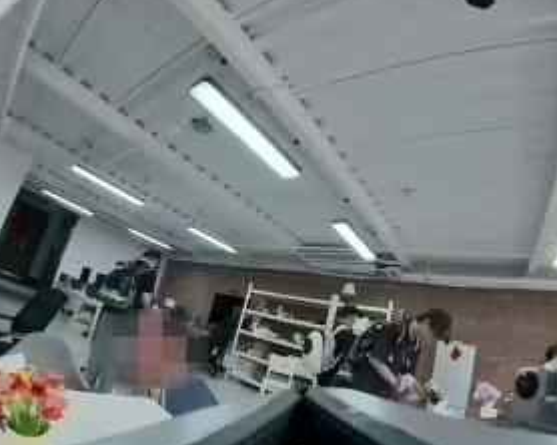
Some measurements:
depth of the spot at (535, 351) (meters): 3.35
true distance the spot at (535, 351) to the spot at (485, 209) (meters): 2.51
further back: the spot at (519, 261) or the spot at (485, 29): spot at (519, 261)
camera-to-spot at (319, 223) distance (meters): 4.58
the spot at (447, 245) distance from viewpoint (meters): 4.05
the spot at (325, 199) depth estimate (meters): 3.84
measured depth of the spot at (485, 209) (meters): 2.99
distance the spot at (325, 199) to the spot at (447, 245) (meters): 1.98
